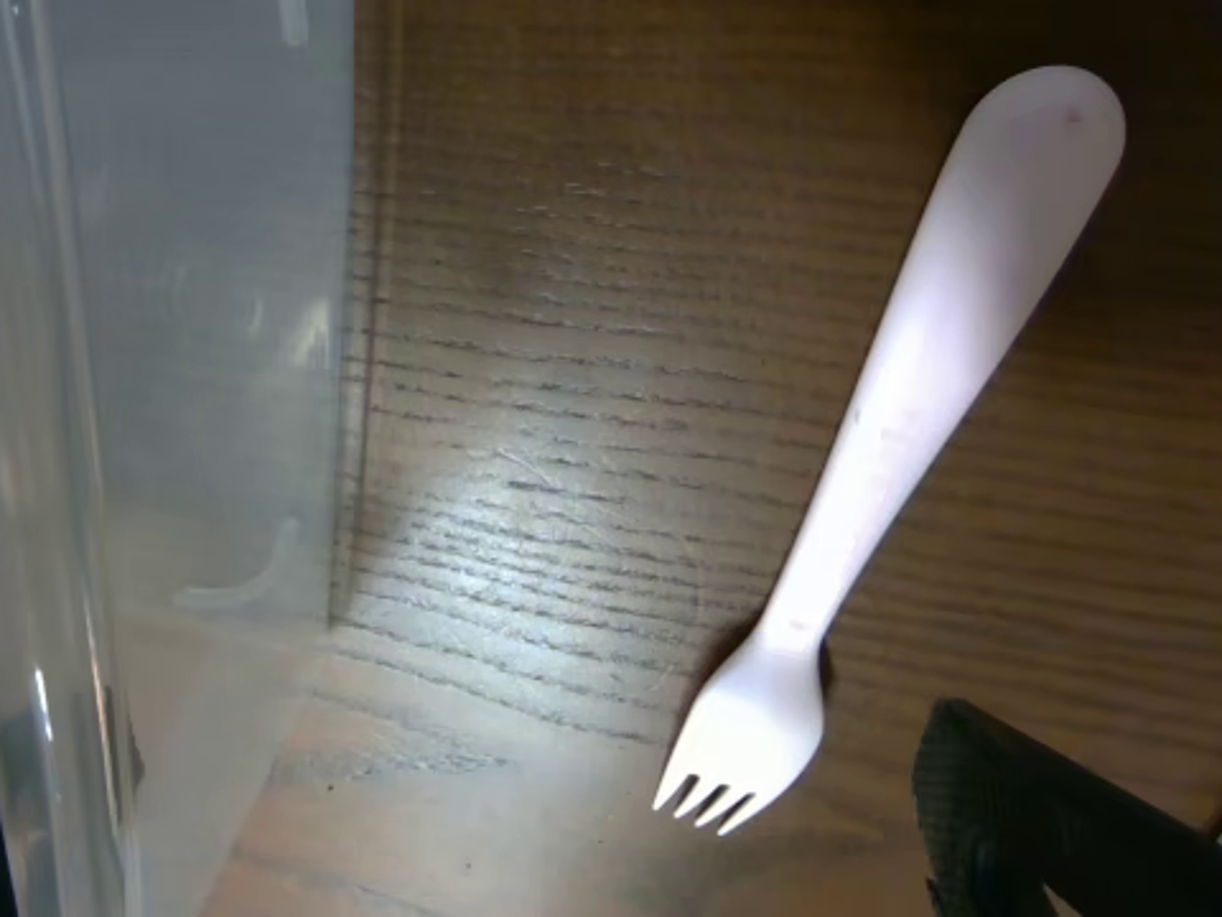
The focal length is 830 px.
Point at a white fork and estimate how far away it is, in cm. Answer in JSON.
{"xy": [1034, 154], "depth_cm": 11.9}
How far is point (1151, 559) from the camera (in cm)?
14.2
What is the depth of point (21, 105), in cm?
14.1
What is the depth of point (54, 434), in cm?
16.5
